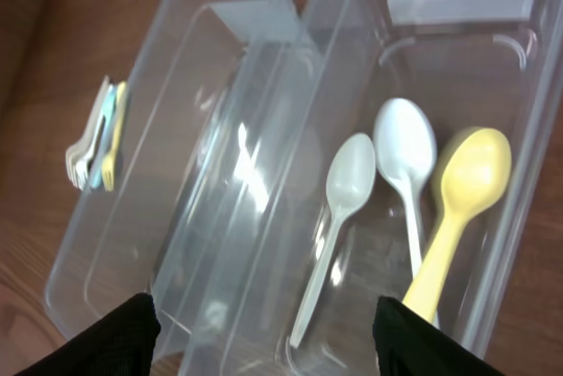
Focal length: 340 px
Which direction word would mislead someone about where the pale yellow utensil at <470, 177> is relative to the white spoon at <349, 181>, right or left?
left

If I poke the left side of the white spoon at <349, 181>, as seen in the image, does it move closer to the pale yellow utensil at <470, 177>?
yes

